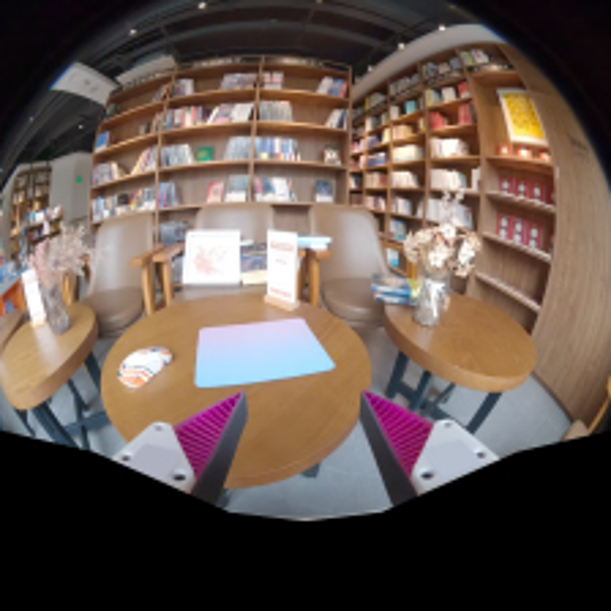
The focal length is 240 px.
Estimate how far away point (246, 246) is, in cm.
114.5
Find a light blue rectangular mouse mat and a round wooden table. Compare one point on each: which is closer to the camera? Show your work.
Light blue rectangular mouse mat: at (265, 350), depth: about 47.7 cm
Round wooden table: at (306, 415), depth: about 33.2 cm
Comparison: 33.2 < 47.7
Closer to the camera: round wooden table
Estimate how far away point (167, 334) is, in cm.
50.0
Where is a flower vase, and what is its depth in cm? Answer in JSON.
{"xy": [432, 279], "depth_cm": 56.5}
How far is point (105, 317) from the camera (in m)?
0.70
